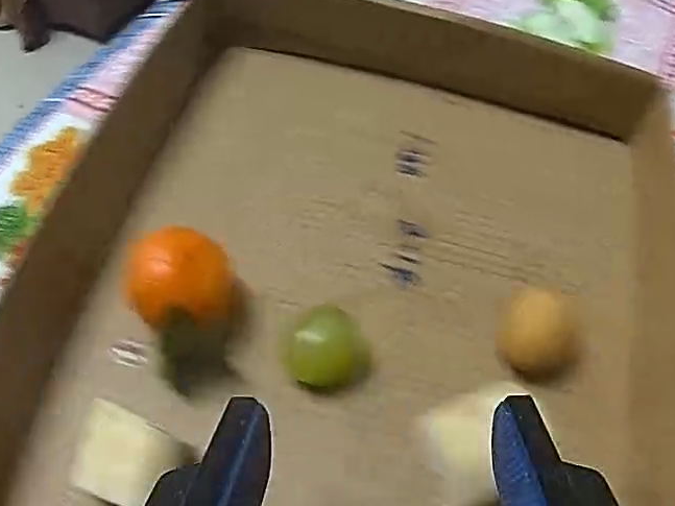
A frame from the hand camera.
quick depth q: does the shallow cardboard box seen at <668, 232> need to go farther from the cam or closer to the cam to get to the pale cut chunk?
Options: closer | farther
closer
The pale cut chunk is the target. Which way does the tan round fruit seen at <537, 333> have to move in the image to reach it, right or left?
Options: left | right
left
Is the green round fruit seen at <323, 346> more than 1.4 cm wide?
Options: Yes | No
Yes
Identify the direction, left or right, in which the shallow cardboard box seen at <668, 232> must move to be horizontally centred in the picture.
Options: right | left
left
